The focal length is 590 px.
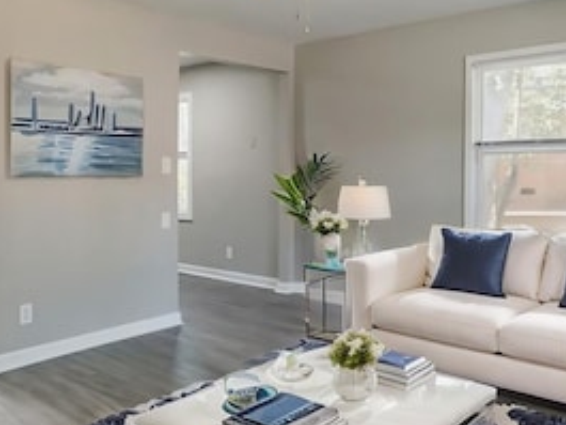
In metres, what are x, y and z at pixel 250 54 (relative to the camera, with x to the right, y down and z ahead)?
(-0.30, -1.49, 5.44)

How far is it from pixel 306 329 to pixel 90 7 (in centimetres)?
290

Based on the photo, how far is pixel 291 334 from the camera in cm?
470

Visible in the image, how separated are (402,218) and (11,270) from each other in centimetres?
314

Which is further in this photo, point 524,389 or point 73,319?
point 73,319

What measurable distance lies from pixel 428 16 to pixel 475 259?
2.16 metres

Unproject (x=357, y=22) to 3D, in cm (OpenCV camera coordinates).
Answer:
(64, -165, 503)

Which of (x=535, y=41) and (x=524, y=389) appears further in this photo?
(x=535, y=41)

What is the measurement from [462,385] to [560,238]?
5.74ft

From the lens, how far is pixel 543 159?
4553mm

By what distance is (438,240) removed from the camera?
4.15 m

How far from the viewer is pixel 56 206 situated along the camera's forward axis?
13.2ft

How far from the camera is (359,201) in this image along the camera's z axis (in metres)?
4.45

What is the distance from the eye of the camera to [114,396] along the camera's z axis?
11.0 feet

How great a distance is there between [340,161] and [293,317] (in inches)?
59.6

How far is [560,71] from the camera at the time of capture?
4.42 m

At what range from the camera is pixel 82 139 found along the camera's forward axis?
4.09 m

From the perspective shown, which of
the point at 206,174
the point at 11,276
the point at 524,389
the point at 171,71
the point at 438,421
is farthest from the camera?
the point at 206,174

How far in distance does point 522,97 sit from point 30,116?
11.8ft

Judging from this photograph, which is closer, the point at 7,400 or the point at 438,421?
the point at 438,421

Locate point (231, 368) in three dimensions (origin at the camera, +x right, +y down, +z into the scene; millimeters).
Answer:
(-331, 971, 3854)

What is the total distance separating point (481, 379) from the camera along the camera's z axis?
10.9ft

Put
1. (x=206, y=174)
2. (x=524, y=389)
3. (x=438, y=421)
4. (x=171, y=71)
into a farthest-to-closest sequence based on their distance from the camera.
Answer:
(x=206, y=174) → (x=171, y=71) → (x=524, y=389) → (x=438, y=421)
